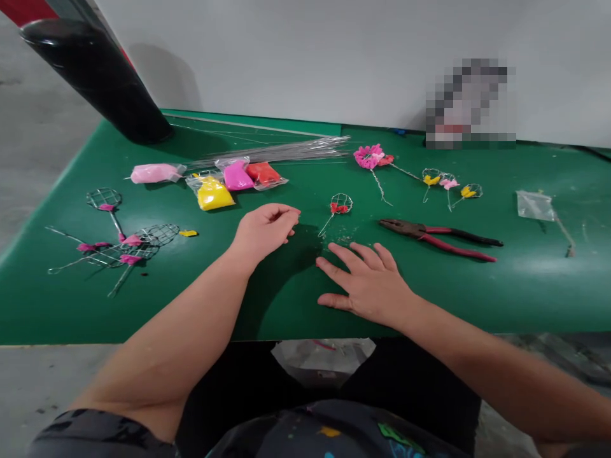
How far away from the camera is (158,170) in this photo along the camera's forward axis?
13.07 inches

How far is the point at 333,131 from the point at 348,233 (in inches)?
12.40

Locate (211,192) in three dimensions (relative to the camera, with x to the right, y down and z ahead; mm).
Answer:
(-149, -76, 324)

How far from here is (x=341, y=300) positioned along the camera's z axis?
250 millimetres

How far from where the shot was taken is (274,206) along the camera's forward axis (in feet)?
0.869

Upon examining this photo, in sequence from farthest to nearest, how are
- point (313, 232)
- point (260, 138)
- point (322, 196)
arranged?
point (260, 138), point (322, 196), point (313, 232)

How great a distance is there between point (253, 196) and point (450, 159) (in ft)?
1.447

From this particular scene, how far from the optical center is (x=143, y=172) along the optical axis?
1.072ft

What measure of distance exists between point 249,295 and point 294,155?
339 mm

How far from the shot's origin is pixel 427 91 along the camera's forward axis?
17.54 inches

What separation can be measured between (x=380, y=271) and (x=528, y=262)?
0.293 meters

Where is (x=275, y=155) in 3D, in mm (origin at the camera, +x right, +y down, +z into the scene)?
(-57, -189, 396)

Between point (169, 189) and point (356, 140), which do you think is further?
point (356, 140)

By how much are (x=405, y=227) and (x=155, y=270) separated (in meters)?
0.385

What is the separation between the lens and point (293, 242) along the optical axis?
0.311 metres

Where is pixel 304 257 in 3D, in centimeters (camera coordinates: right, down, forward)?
(-0.1, 5.6, 29.7)

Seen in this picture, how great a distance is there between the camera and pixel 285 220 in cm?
25.0

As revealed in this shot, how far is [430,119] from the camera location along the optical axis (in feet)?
1.454

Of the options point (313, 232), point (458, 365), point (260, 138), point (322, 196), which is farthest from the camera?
point (260, 138)

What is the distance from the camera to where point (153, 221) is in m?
0.314

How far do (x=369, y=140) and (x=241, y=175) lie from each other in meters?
0.302

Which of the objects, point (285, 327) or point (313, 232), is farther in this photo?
point (313, 232)

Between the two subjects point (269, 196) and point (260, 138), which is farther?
point (260, 138)
